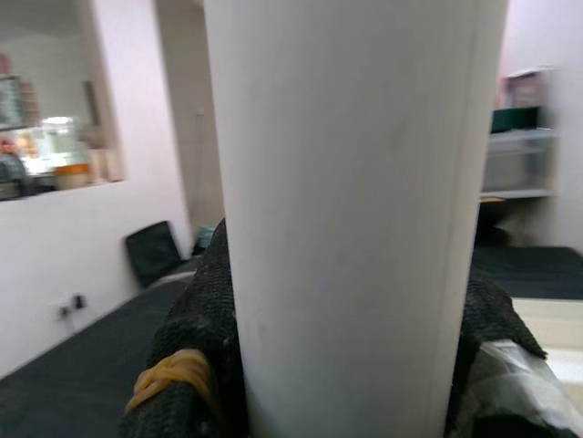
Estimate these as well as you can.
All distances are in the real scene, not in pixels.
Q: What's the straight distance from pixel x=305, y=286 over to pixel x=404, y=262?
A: 1.7 cm
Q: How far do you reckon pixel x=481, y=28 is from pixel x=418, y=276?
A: 3.9 cm
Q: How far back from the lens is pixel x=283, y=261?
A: 6.1 cm
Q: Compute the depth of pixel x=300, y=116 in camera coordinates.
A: 5.6 cm
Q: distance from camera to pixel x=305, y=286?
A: 6.1 cm
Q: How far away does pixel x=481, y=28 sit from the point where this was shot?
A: 5.3 cm
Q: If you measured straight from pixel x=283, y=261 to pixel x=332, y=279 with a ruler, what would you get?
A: 0.9 cm
